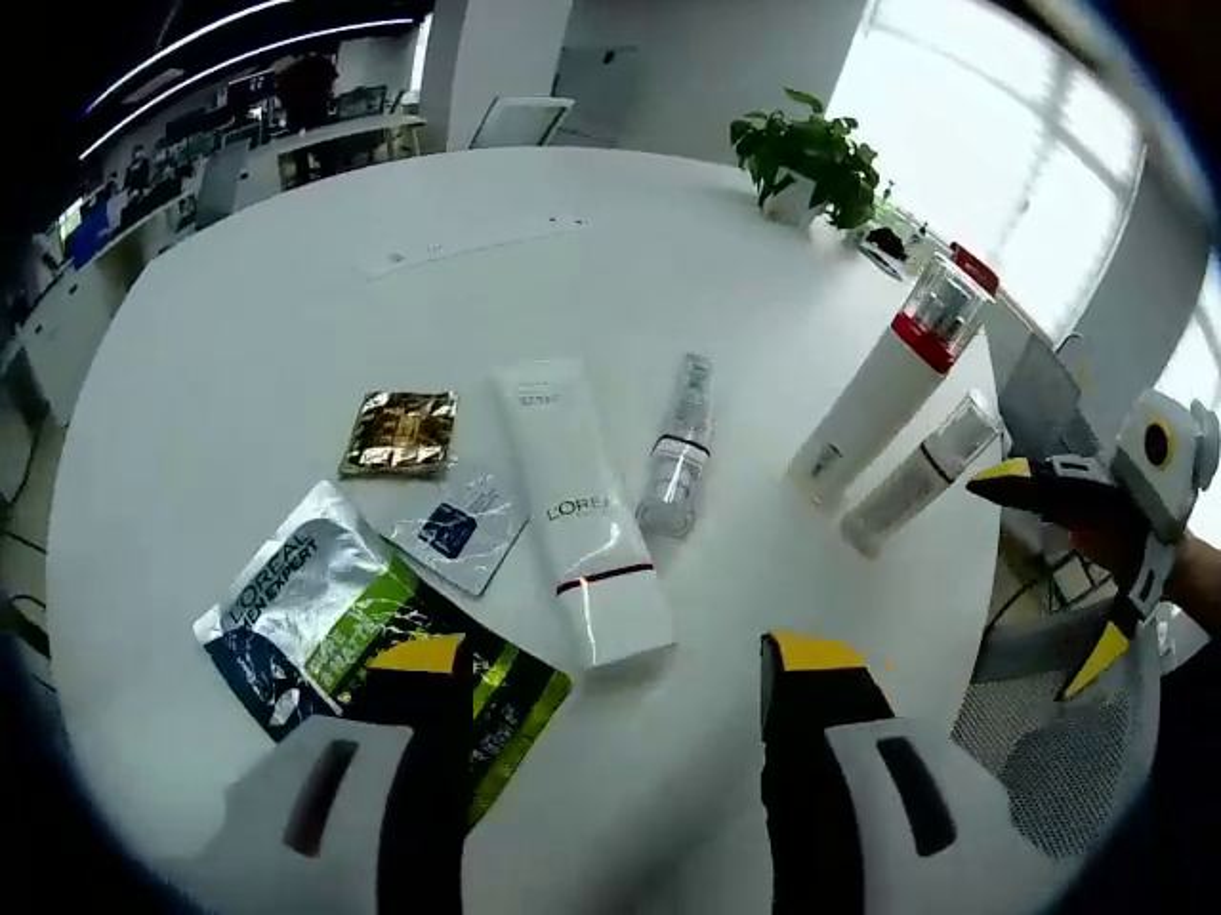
If the small bottle at (683, 443) and the potted plant were slid sideways until both sat on one line of sight from the camera, which would be hidden behind the other, the small bottle at (683, 443) or the potted plant?
1. the small bottle
2. the potted plant
2
Would the potted plant survive a crop that discards the right half of the image?
1. no
2. yes
1
Which fits the blank to make this true, farther from or closer to: 'the small bottle at (683, 443) is ___ the camera than the potted plant'?
1. farther from
2. closer to
2
In pixel coordinates with the origin at the top-left and y increasing downward, which has the smaller y value: the small bottle at (683, 443) or the potted plant?
1. the potted plant
2. the small bottle
1
In image coordinates where y increases downward, which object has the smaller y value: the small bottle at (683, 443) or the potted plant?
1. the potted plant
2. the small bottle
1
